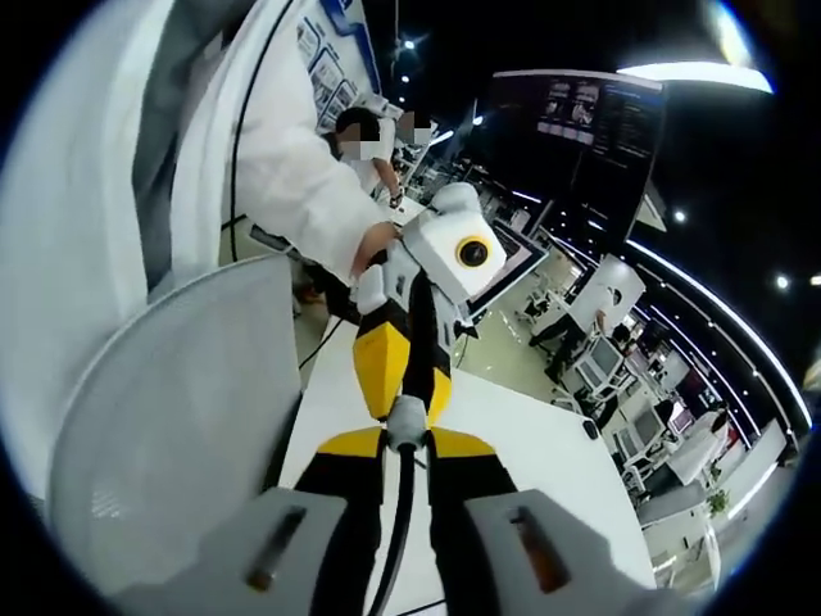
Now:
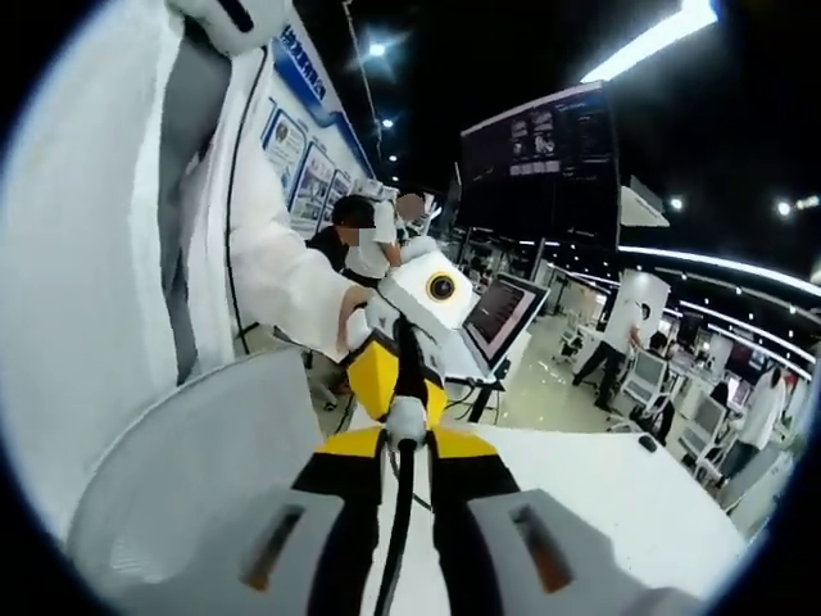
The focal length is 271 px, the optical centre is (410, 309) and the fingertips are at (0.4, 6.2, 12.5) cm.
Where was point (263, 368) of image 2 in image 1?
[249, 280]
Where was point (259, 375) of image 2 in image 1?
[244, 287]
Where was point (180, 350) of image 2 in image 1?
[149, 257]
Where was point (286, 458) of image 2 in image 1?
[263, 382]
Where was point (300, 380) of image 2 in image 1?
[285, 295]
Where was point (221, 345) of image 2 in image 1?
[203, 251]
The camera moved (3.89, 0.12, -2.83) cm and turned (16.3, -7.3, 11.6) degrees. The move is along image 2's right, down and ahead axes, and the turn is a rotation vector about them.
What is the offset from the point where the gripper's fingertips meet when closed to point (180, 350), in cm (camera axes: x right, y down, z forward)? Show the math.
Match in image 1: (149, 257)
Lens distortion: too large to triangulate
Depth by eye ≈ 18.4 cm
Right of the camera ≈ -21.7 cm
Down from the camera ≈ 3.9 cm
From the fingertips = (right, down, depth) − fingertips = (-21.7, 3.9, 18.4) − (0.4, 6.2, 12.5) = (-22.1, -2.3, 5.9) cm
Is that point where the fingertips would close? no
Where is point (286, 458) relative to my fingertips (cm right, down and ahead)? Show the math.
Match in image 1: (263, 382)
Lens distortion: too large to triangulate
Depth by eye ≈ 28.2 cm
Right of the camera ≈ -15.8 cm
Down from the camera ≈ 19.1 cm
From the fingertips = (right, down, depth) − fingertips = (-15.8, 19.1, 28.2) − (0.4, 6.2, 12.5) = (-16.2, 12.9, 15.7) cm
Is that point where the fingertips would close? no
